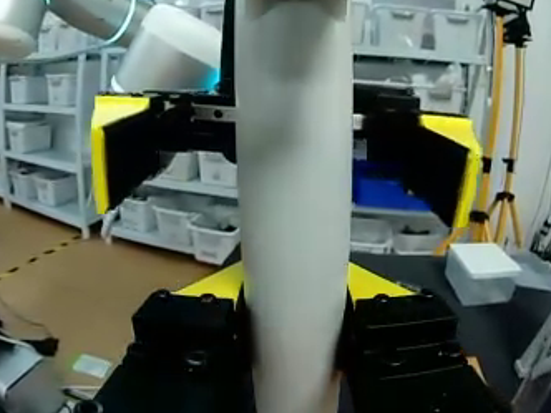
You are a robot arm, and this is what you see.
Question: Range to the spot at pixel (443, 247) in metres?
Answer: 1.7

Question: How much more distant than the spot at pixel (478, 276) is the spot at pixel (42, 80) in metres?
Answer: 1.9

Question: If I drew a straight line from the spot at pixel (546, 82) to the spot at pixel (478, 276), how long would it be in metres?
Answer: 2.3

